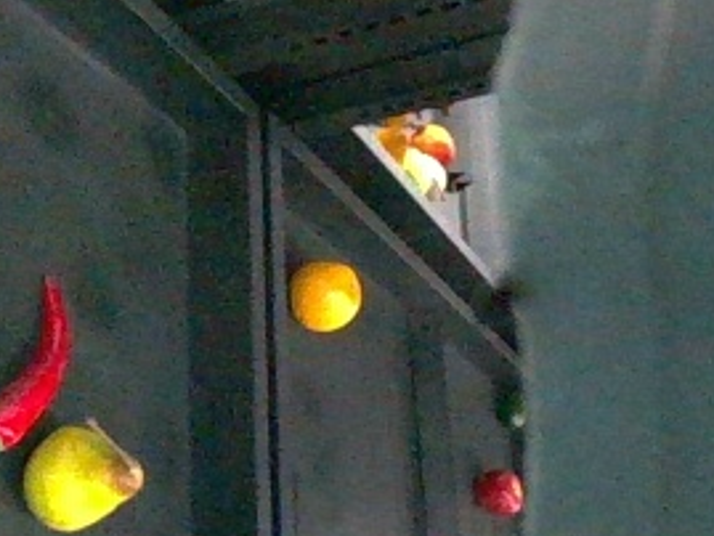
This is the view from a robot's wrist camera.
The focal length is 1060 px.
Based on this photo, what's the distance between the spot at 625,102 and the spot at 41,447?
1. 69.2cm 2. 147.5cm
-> 1
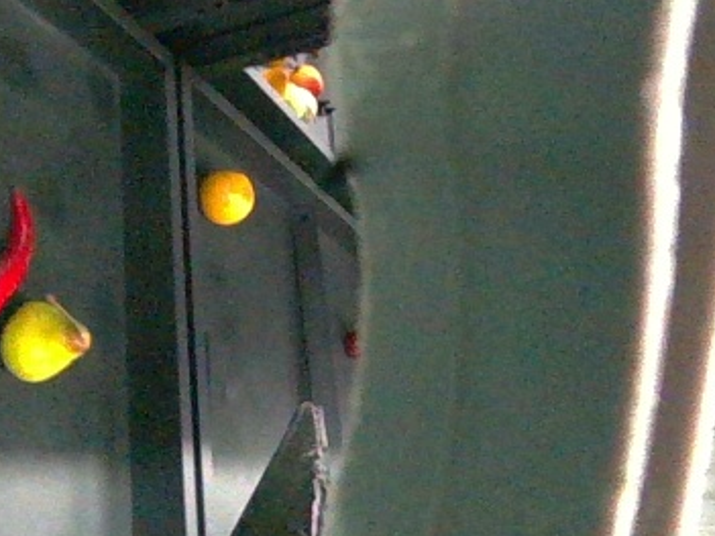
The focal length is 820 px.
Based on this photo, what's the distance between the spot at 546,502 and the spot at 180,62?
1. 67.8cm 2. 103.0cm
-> 2
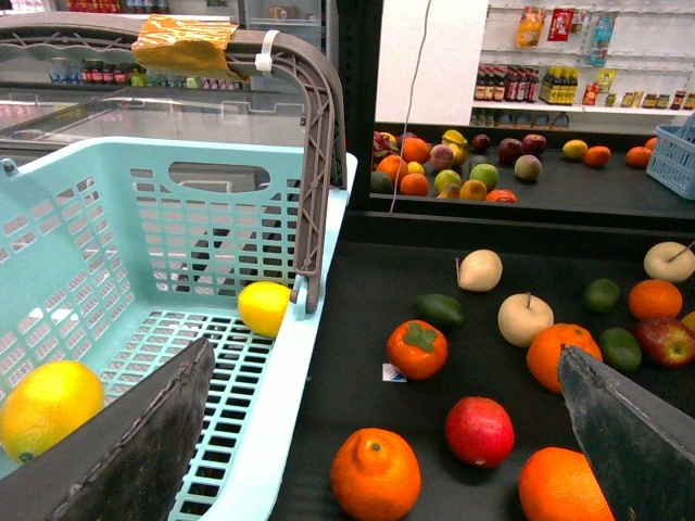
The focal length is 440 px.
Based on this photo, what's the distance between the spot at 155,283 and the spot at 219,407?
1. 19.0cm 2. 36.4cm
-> 1
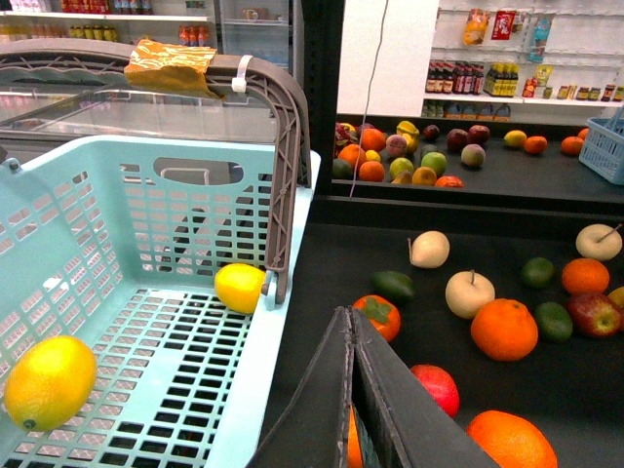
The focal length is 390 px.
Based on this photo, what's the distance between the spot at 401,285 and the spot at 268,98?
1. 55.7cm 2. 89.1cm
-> 1
